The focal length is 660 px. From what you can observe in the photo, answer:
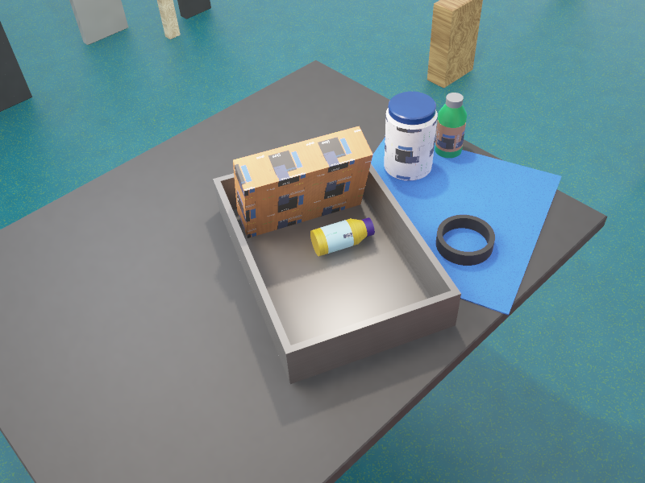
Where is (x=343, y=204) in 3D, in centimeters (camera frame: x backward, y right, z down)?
(-113.4, 3.5, -6.3)

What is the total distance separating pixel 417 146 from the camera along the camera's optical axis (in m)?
1.134

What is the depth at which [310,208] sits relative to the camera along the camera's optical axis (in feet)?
3.611

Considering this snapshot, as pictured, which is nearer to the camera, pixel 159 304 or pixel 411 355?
pixel 411 355

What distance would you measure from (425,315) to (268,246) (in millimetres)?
305

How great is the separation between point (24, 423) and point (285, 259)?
446 mm

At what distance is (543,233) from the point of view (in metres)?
1.097

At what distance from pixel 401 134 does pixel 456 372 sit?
78.2 cm

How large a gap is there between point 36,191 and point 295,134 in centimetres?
128.3

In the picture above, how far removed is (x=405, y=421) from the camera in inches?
62.31

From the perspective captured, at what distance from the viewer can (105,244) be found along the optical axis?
1.120 metres

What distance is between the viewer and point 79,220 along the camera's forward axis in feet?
3.817

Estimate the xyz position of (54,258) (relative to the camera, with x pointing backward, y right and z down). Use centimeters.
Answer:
(-110.3, -44.9, 2.8)

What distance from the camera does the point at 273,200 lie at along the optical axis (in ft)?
3.382

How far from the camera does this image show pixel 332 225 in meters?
1.064

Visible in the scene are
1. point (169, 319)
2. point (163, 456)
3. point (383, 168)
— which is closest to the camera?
point (163, 456)

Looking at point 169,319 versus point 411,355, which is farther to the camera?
point 169,319

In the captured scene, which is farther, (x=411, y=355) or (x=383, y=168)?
(x=383, y=168)

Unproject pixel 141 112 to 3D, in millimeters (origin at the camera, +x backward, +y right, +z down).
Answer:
(-2507, -689, -493)

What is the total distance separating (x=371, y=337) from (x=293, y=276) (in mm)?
195

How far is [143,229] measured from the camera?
1142 millimetres

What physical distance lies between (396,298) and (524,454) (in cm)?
73.4

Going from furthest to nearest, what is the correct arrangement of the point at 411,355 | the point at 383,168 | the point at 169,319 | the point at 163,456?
the point at 383,168, the point at 169,319, the point at 411,355, the point at 163,456
